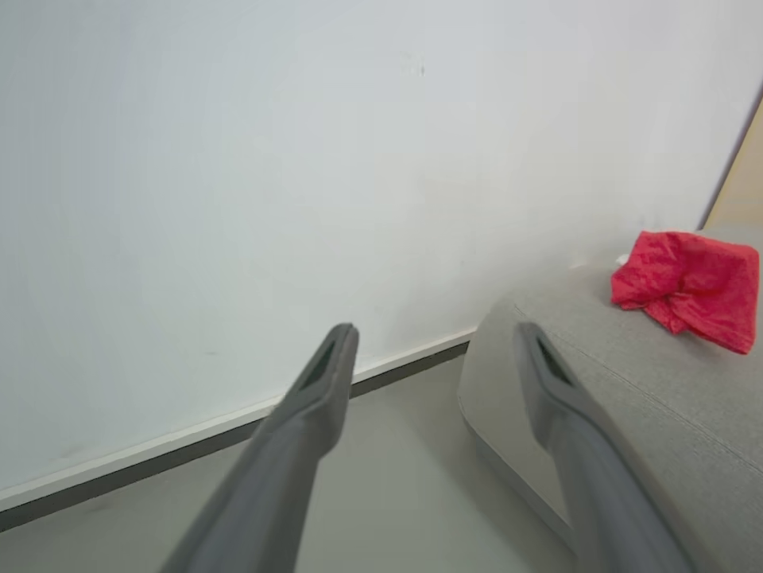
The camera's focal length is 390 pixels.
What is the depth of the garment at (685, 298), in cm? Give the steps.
Physical size ≈ 11.9 cm
Edges: (675, 333), (704, 237)
Apparent size = √((704 − 675)² + (333 − 237)²) = 100 px
Distance from the camera = focal length × physical size / apparent size = 390 × 11.9 / 100 = 46.4 cm
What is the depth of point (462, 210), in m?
0.744
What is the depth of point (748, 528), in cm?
34.4
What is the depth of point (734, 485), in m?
0.358
